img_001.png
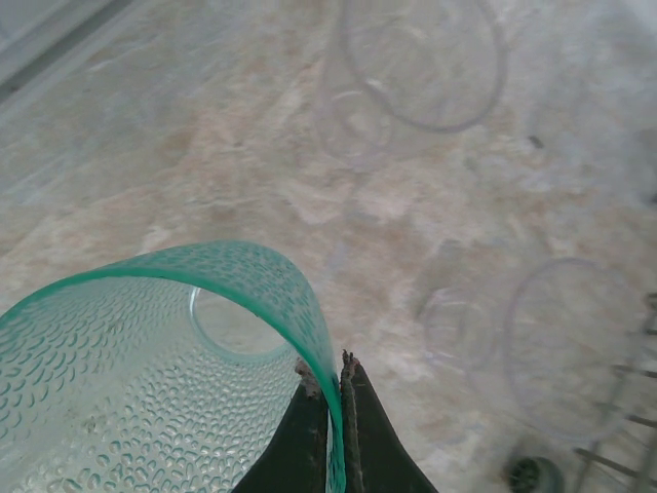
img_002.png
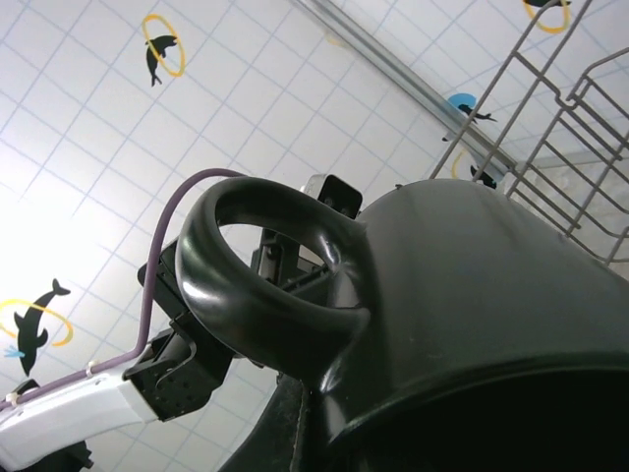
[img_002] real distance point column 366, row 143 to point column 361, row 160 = 36 mm.
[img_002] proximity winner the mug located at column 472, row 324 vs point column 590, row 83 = The mug located at column 472, row 324.
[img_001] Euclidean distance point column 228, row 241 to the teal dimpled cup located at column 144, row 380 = 111 mm.
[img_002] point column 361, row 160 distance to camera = 771 mm.
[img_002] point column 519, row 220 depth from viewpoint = 93 mm.
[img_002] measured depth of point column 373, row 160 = 775 mm.
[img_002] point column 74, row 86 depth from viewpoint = 681 mm.
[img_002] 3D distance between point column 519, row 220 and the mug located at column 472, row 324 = 41 mm.
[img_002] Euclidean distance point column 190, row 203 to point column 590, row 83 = 629 mm.
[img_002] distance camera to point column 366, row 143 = 769 mm.
